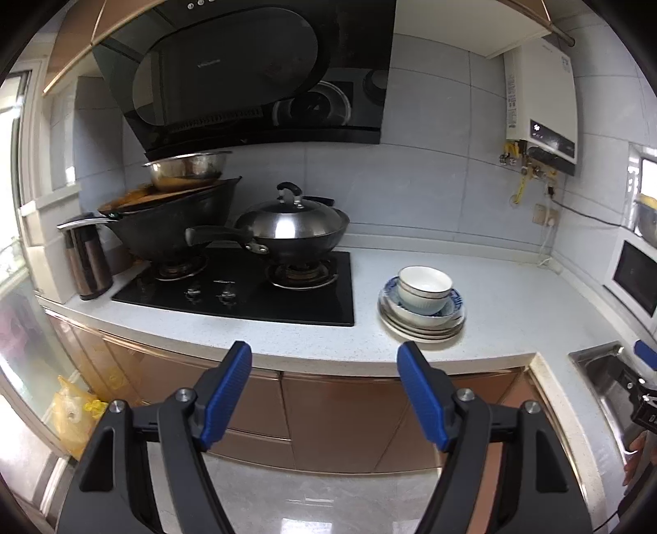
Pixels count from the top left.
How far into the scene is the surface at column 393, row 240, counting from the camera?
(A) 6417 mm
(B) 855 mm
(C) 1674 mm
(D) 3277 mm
B

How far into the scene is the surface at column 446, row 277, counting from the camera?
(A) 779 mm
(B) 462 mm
B

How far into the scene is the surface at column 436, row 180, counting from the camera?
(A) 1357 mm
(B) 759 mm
B

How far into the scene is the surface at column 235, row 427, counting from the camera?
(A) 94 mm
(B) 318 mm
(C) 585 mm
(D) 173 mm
C

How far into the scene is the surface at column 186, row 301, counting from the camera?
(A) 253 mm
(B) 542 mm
B

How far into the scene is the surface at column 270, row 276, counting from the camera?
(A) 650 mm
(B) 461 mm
A

